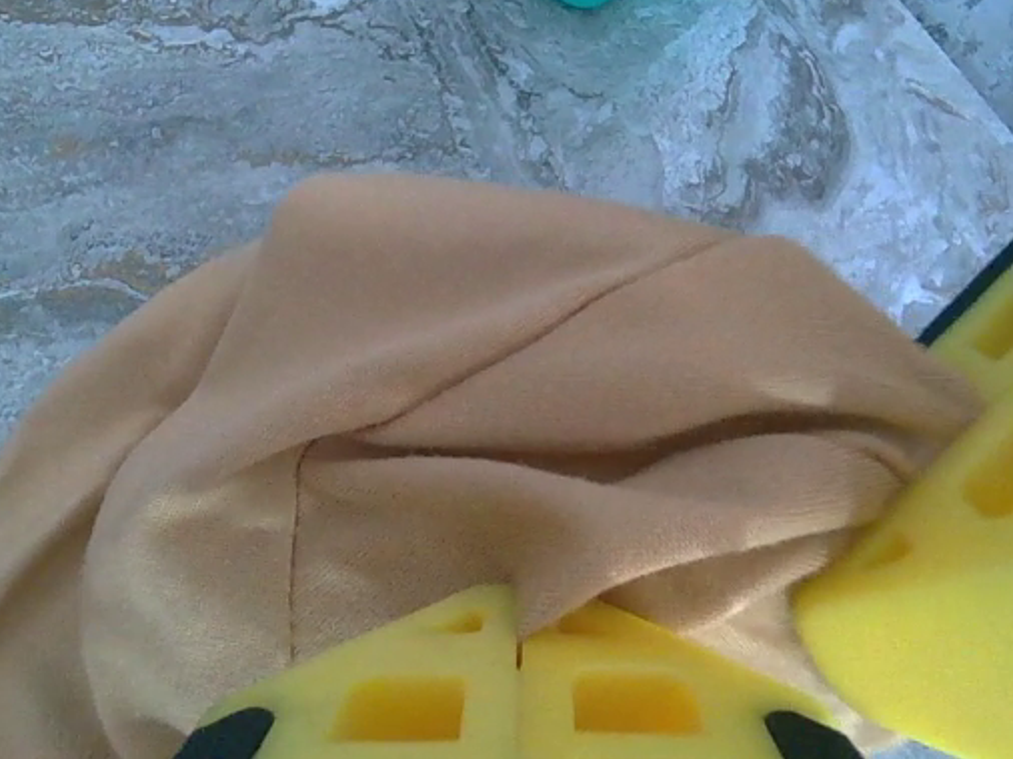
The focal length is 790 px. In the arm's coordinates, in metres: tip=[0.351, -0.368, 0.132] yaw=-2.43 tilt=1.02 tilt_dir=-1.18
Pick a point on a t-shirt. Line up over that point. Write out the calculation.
T-shirt: at (517, 375)
Going straight down, the gripper lands at: (517, 631)
Gap right in the picture ≈ -0.008 m
Gap up in the picture ≈ 0.026 m
Picture right, in the arm's axes = (cos(yaw), sin(yaw)) = (cos(-2.43), sin(-2.43)) = (-0.757, -0.653)
Picture up, in the arm's axes = (-sin(yaw), cos(yaw)) = (0.653, -0.757)
Move = gap right × picture right + gap up × picture up = -0.008 × (-0.757, -0.653) + 0.026 × (0.653, -0.757) = (0.023, -0.014) m
New position = tip + move = (0.351, -0.368) + (0.023, -0.014) = (0.374, -0.382) m
Length of the move = √(0.023² + (-0.014)²) = 0.027 m
Lined up to begin with (within 0.02 m)? 0.027 ≥ 0.02, so no
